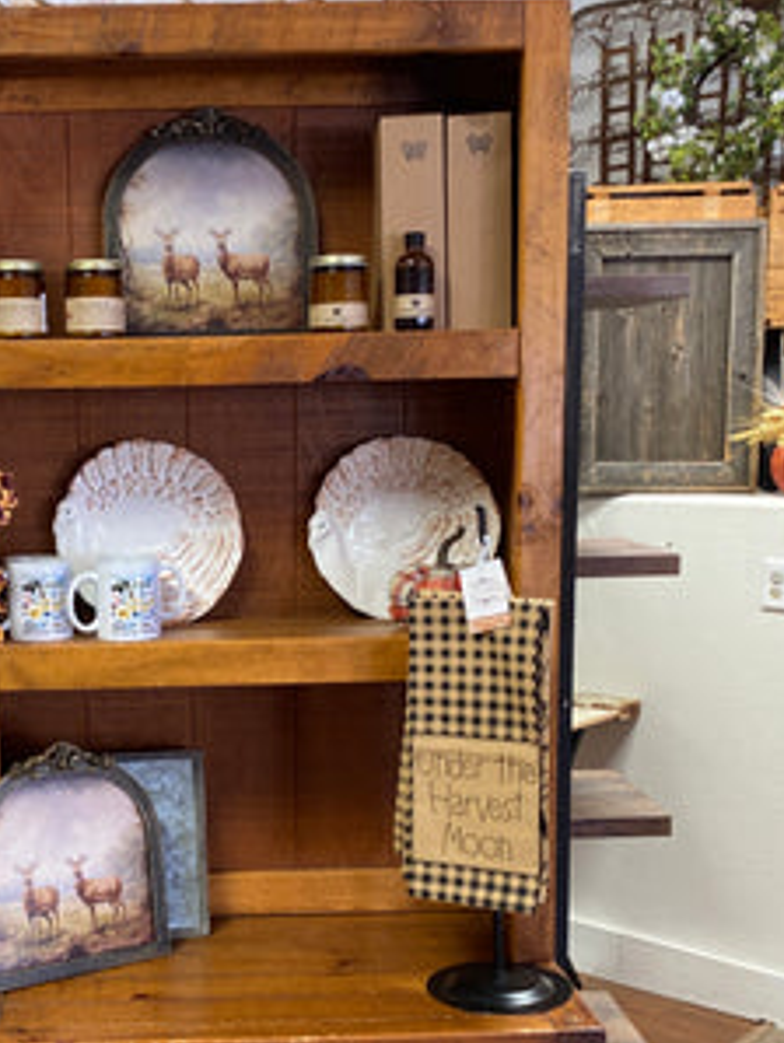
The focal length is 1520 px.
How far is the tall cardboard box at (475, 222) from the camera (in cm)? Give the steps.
Endpoints: (480, 113), (479, 330)
Actual span ≈ 26.3 cm
Span in pixels = √((480 − 479)² + (330 − 113)²) = 217 px
Depth = focal length × actual span ÷ span in pixels = 1520 × 26.3 ÷ 217 = 184.2 cm
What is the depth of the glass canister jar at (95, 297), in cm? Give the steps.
Endpoints: (94, 258), (94, 337)
Actual span ≈ 9.5 cm
Span in pixels = 337 − 258 = 79 px
Depth = focal length × actual span ÷ span in pixels = 1520 × 9.5 ÷ 79 = 182.8 cm
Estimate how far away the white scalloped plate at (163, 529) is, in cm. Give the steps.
Endpoints: (70, 480), (238, 570)
Actual span ≈ 25.2 cm
Span in pixels = √((238 − 70)² + (570 − 480)²) = 191 px
Depth = focal length × actual span ÷ span in pixels = 1520 × 25.2 ÷ 191 = 200.5 cm
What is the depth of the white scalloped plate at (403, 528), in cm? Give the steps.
Endpoints: (316, 570), (477, 470)
Actual span ≈ 25.0 cm
Span in pixels = √((477 − 316)² + (570 − 470)²) = 190 px
Depth = focal length × actual span ÷ span in pixels = 1520 × 25.0 ÷ 190 = 200.0 cm
